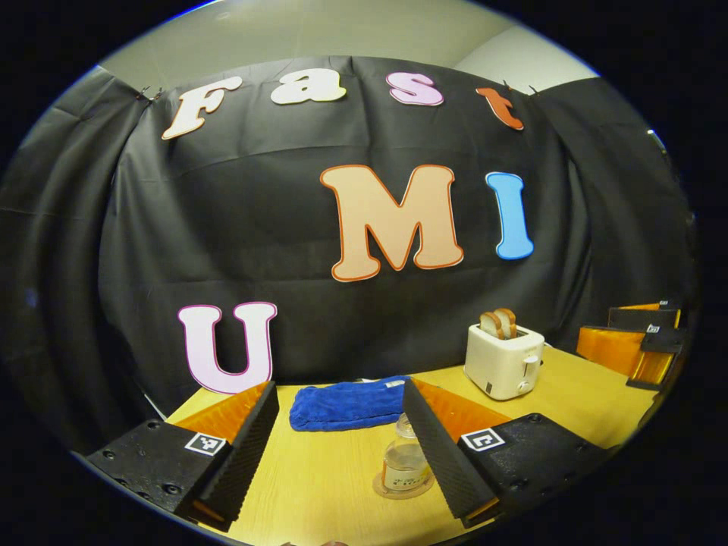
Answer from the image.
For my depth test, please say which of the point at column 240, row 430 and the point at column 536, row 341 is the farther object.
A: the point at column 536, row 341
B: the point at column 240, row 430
A
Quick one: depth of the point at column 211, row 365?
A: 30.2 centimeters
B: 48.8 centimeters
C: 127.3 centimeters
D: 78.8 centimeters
B
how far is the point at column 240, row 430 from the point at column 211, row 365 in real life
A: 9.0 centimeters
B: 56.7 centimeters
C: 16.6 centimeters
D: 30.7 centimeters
B
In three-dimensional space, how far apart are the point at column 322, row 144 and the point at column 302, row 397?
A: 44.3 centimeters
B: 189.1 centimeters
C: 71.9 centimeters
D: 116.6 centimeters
C
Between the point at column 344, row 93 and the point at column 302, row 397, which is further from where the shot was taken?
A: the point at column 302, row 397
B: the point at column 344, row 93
B
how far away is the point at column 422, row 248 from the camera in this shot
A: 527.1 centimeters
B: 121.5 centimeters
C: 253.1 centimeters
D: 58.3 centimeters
D
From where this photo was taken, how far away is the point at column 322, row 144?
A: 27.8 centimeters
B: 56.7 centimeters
B
